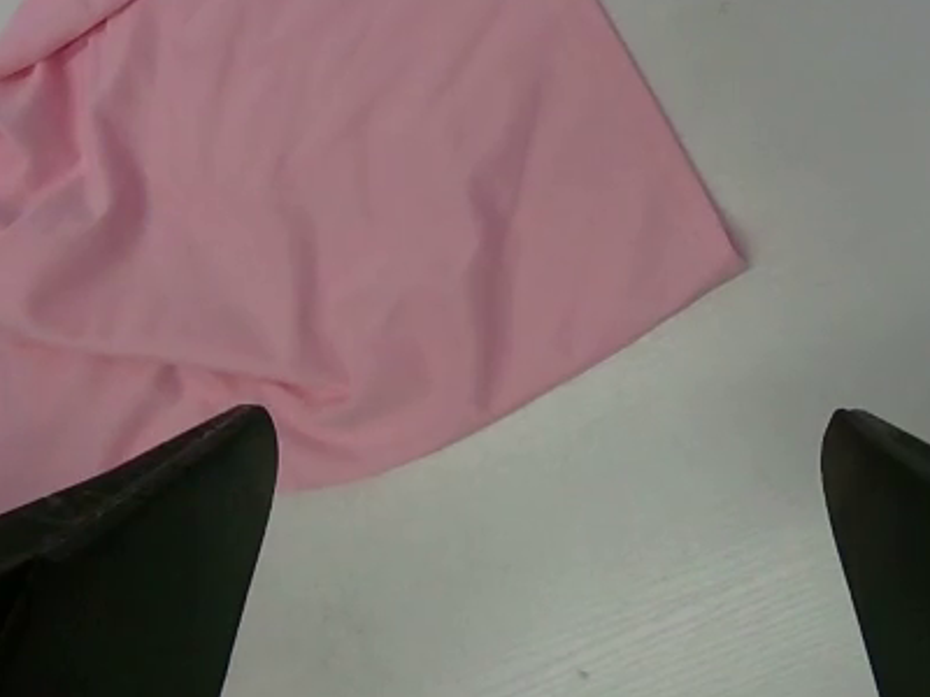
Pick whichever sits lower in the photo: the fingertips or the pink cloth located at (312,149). the fingertips
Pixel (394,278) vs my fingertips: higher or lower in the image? higher
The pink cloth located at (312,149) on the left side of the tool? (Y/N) Y
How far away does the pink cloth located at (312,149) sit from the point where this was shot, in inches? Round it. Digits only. 19
